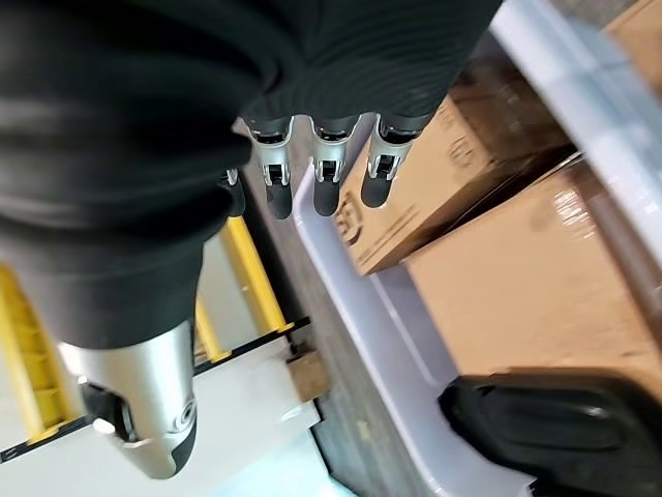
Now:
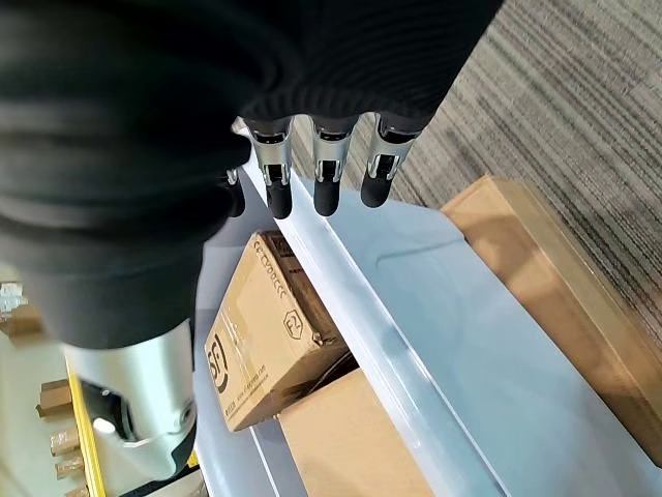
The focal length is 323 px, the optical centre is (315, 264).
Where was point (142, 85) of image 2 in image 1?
on the gripper
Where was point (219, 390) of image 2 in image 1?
[350, 243]
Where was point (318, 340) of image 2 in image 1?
[494, 159]
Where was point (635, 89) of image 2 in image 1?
out of view
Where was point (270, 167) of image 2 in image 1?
on the gripper
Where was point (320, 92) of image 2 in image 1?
on the gripper
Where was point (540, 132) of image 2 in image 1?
out of view
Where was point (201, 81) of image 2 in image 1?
on the gripper
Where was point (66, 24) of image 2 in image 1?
on the gripper
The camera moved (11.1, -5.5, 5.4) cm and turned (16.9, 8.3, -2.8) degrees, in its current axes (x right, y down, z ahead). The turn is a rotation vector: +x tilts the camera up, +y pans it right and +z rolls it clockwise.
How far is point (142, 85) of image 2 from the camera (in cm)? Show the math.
Same point in image 1: it moves with the camera, so can't triangulate
Depth by eye ≈ 4.4 cm
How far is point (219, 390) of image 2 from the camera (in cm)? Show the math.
Same point in image 1: (350, 243)
Lens distortion: small
Without the rotation = (350, 243) rotated by (-16.9, -8.3, 2.8) degrees = (302, 340)
Shift in x = 302 - 219 = 83 px
Pixels from centre = 302 - 315 = -13 px
Depth = (focal length × move right - pixels from centre × move ahead) / shift = (323 × 11.1 - (-13) × 5.4) / 83 = (3585.3 - (-70.2)) / 83 = 3655.5 / 83 = 44.0 cm
